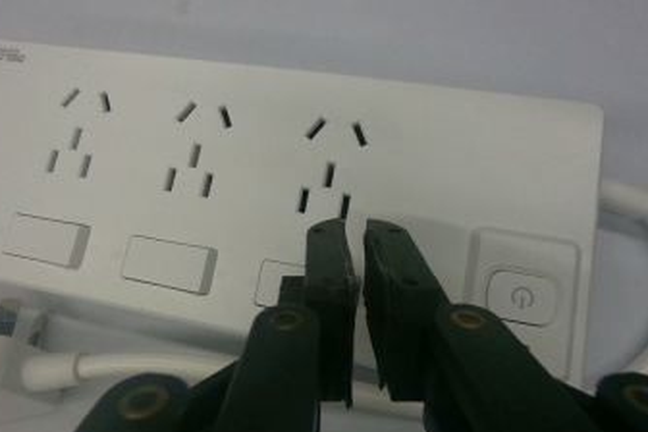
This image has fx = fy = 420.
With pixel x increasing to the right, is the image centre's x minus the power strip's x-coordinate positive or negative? positive
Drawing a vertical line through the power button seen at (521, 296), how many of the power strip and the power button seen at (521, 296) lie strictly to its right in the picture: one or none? none
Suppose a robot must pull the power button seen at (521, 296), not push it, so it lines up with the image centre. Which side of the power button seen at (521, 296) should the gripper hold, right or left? left
